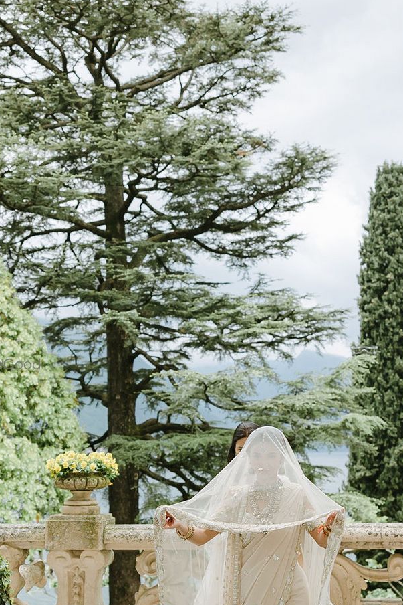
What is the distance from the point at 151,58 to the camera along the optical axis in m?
14.8

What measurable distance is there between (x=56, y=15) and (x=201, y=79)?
8.82 feet

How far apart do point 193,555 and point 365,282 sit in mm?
11203

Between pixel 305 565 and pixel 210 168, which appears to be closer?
pixel 305 565

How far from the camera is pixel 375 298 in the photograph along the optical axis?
14.3 m

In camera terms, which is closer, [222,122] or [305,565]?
[305,565]

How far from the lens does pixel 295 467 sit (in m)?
3.92

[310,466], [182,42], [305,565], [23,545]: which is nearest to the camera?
[305,565]

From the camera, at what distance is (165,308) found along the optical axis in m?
13.2

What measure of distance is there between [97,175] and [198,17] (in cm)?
339

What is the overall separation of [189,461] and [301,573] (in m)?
9.12

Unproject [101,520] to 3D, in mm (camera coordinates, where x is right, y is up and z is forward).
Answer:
(-771, -1683, 6007)

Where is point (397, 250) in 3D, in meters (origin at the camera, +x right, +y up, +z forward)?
(3.60, 0.95, 14.39)

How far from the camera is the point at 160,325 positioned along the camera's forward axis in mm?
13273

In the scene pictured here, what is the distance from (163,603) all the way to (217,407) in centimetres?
888

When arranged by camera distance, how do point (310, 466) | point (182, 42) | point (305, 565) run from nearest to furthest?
point (305, 565) → point (310, 466) → point (182, 42)

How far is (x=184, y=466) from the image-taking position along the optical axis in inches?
506

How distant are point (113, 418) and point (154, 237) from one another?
3.23 metres

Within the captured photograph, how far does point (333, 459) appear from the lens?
14497 millimetres

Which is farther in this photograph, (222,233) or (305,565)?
(222,233)

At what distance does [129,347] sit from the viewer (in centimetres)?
1337

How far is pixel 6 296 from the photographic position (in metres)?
11.2

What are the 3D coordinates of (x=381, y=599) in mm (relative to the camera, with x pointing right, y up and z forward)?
(1321, -2183, 5589)
